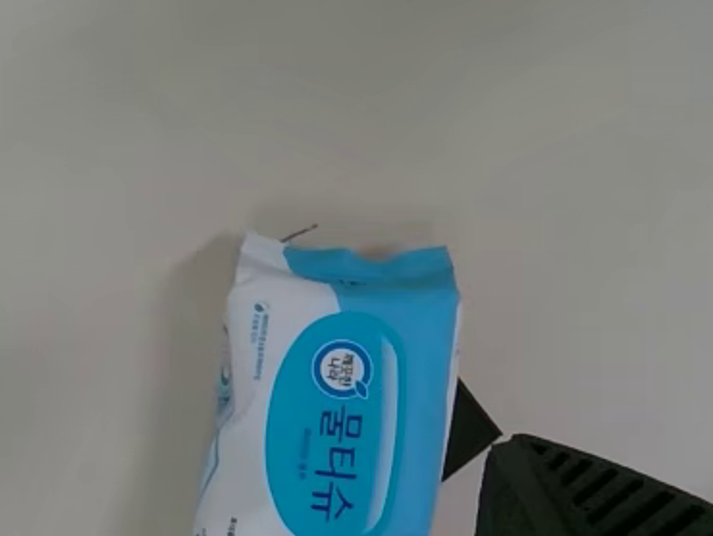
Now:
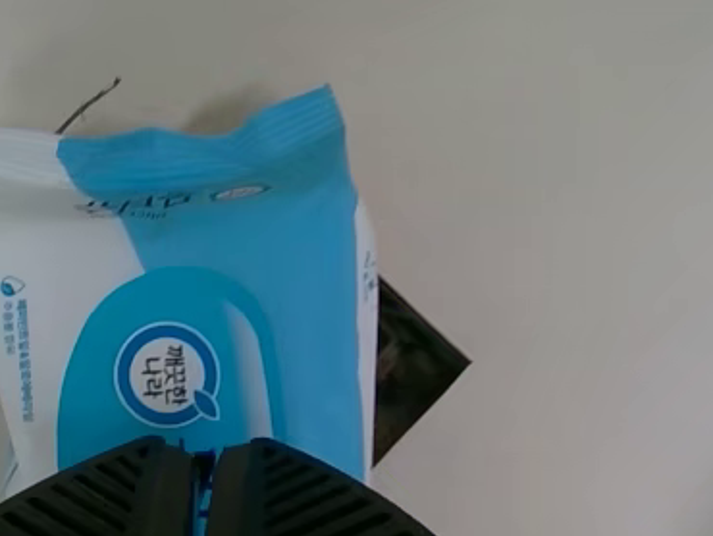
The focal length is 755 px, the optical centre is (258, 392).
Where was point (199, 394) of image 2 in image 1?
[358, 383]
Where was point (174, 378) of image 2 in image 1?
[345, 371]
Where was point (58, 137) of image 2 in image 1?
[283, 245]
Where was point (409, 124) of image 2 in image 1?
[481, 283]
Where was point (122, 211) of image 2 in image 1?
[327, 282]
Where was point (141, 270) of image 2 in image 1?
[338, 310]
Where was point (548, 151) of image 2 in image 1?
[563, 315]
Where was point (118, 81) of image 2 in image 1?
[315, 226]
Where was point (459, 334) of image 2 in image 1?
[497, 416]
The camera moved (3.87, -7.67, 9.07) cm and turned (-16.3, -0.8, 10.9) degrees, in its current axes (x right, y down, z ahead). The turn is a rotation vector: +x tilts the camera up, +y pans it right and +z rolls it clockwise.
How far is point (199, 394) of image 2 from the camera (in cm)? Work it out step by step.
Match in image 1: (358, 383)
Lens distortion: small
Without the rotation = (358, 383) rotated by (16.3, 0.8, -10.9) degrees = (349, 141)
Shift in y = 141 - 394 = -253 px
Pixels from centre = 141 - 392 = -251 px
Depth = (focal length * move down - pixels from centre * move ahead) / shift = (755 * (-7.67) - (-251) * 9.07) / (-253) = (-5790.85 - (-2276.57)) / (-253) = -3514.28 / (-253) = 13.9 cm
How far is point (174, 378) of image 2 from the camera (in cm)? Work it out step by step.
Match in image 1: (345, 371)
Lens distortion: small
Without the rotation = (345, 371) rotated by (16.3, 0.8, -10.9) degrees = (334, 131)
Shift in y = 131 - 378 = -247 px
Pixels from centre = 131 - 392 = -261 px
Depth = (focal length * move down - pixels from centre * move ahead) / shift = (755 * (-7.67) - (-261) * 9.07) / (-247) = (-5790.85 - (-2367.27)) / (-247) = -3423.58 / (-247) = 13.9 cm
